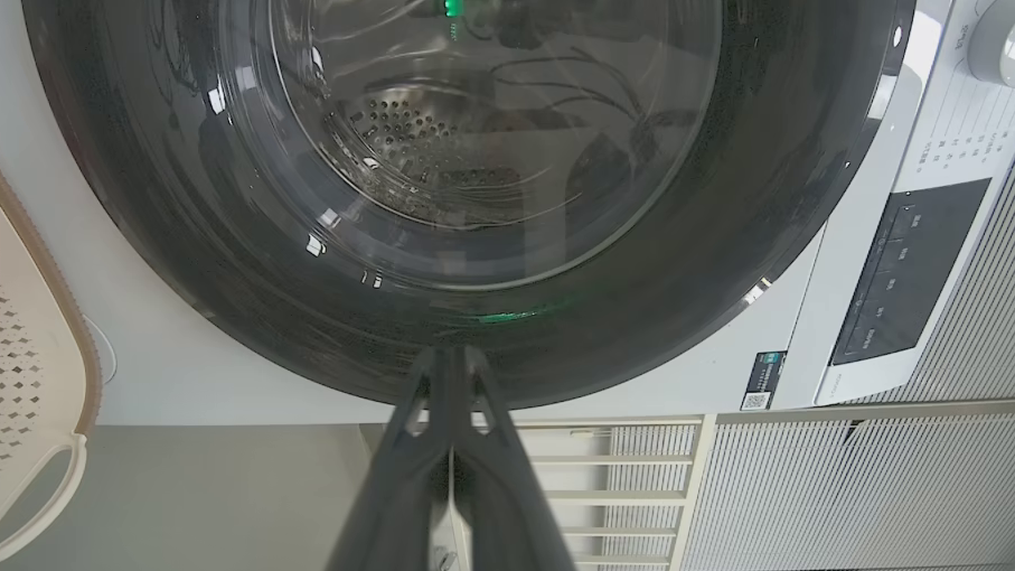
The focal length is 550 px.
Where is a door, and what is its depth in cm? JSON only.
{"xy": [470, 105], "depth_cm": 36.8}
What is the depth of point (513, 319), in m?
0.387
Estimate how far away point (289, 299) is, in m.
0.376
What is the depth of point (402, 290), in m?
0.391
